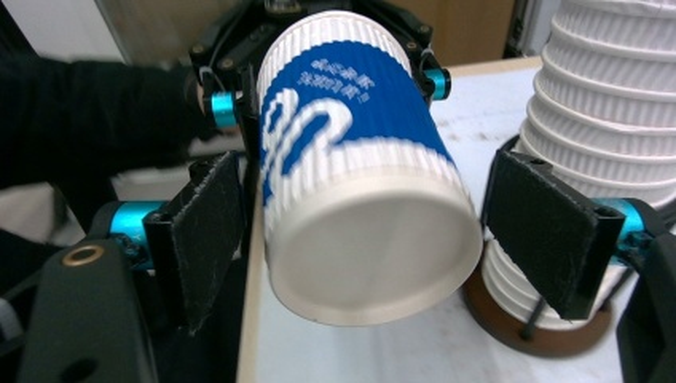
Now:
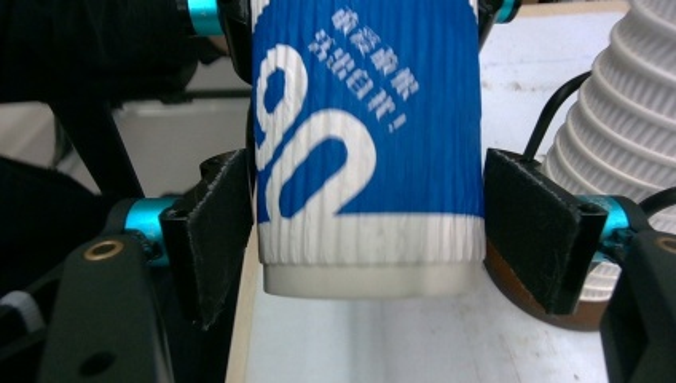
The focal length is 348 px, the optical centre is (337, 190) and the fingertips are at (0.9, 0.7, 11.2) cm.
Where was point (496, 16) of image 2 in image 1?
[432, 96]
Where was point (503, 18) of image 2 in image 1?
[439, 96]
